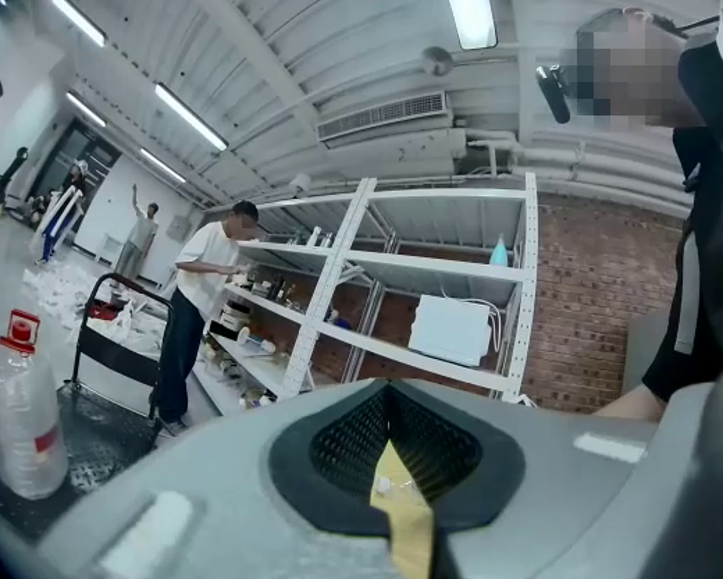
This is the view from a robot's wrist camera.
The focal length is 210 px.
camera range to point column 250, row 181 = 11.1 ft
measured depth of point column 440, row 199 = 3.4 ft
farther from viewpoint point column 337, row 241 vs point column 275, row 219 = point column 275, row 219
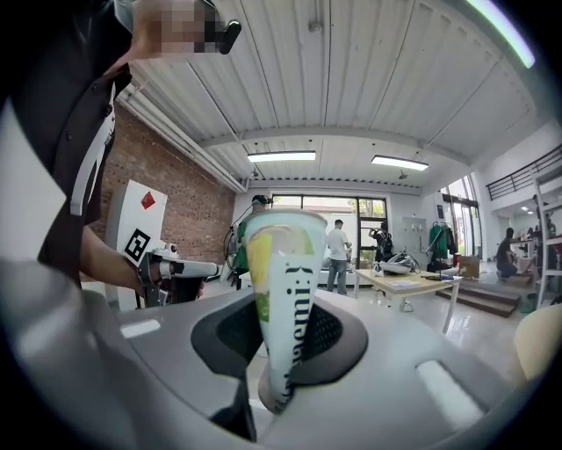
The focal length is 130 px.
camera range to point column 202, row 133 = 6.3 ft
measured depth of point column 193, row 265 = 0.7 ft
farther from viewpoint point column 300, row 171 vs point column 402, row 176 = point column 300, row 171
